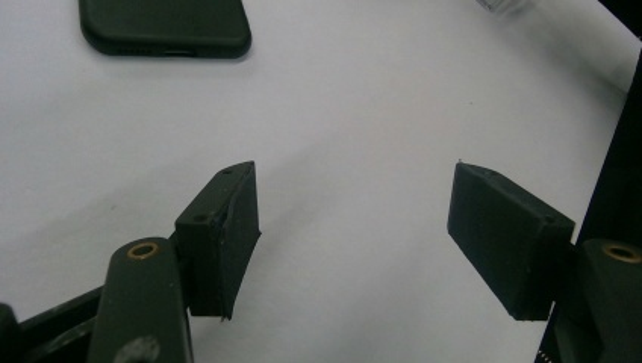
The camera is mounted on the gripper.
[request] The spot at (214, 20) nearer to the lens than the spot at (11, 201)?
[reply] No
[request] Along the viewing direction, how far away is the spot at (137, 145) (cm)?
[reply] From the lens, the spot at (137, 145) is about 14.0 centimeters away.
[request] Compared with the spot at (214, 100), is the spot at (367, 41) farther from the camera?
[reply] Yes
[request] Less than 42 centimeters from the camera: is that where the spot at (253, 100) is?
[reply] Yes
